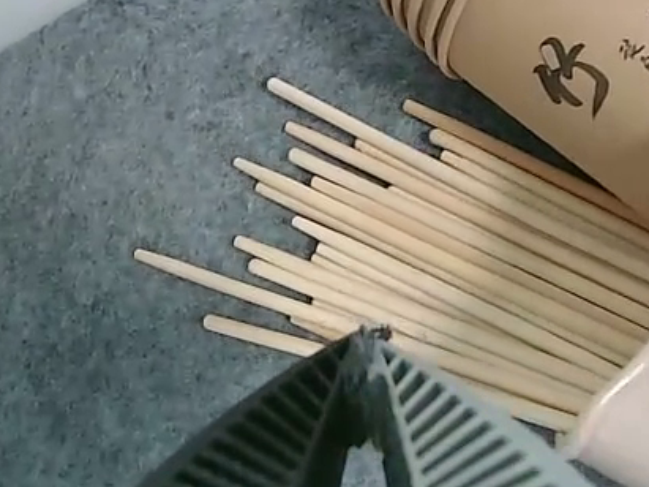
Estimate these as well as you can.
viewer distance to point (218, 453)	10.1 cm.
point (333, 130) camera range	26.4 cm.
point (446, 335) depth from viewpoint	23.2 cm.
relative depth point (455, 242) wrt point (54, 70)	-7.6 cm.
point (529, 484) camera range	8.9 cm.
